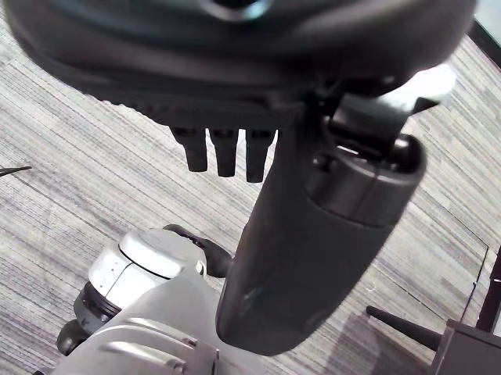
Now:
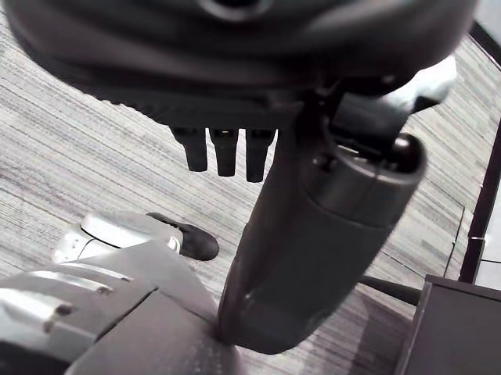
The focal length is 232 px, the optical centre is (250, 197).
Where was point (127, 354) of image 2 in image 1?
out of view
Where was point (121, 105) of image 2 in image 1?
on the gripper
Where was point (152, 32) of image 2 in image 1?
on the gripper
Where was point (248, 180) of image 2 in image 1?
on the gripper
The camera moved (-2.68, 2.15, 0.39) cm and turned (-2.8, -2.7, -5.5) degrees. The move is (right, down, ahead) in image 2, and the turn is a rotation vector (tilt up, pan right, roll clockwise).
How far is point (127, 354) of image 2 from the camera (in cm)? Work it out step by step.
In image 1: out of view, so can't triangulate
Depth by eye ≈ 72.6 cm
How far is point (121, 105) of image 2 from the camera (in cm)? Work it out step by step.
In image 1: it moves with the camera, so can't triangulate
Depth by eye ≈ 4.8 cm
